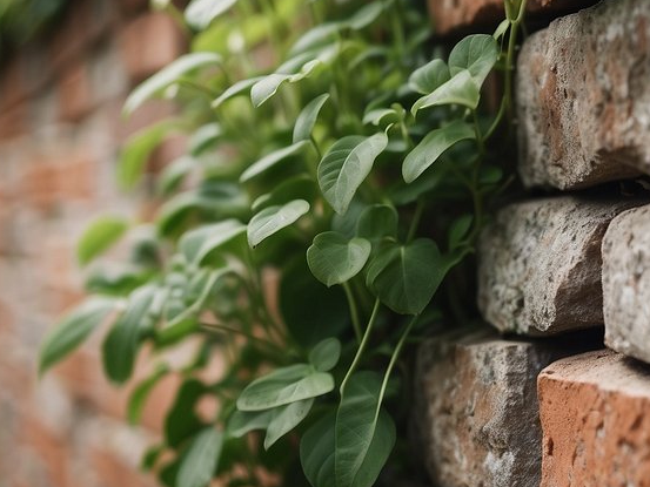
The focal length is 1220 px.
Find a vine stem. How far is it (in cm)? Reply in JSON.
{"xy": [361, 345], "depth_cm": 58.8}
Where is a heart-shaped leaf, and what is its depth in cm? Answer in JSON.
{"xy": [283, 387], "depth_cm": 62.0}
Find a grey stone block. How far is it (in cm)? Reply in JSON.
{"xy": [615, 90], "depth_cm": 51.8}
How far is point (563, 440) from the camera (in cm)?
54.4
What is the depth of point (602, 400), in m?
0.517
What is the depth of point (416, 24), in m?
0.671
